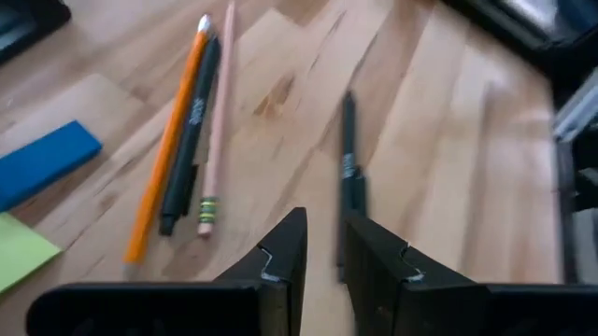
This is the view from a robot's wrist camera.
<question>Out of the pale pencil at (220,126) and the blue block at (42,161), which is closer in?
[1] the pale pencil
[2] the blue block</question>
<answer>2</answer>
<question>Between the orange pen at (169,154) and the blue block at (42,161), how far is it?</question>
<answer>2 in</answer>
<question>how far the black pen at (348,162) from the dark pen at (192,126)
[1] 4 in
[2] 2 in</question>
<answer>1</answer>
<question>Estimate the distance that separates the pale pencil at (220,126) and the point at (512,114).
[1] 26 in
[2] 12 in</question>
<answer>2</answer>
<question>How far are the point at (382,241) and the point at (220,214) from each other?
[1] 9 in
[2] 19 in
[3] 2 in
[4] 4 in</question>
<answer>4</answer>
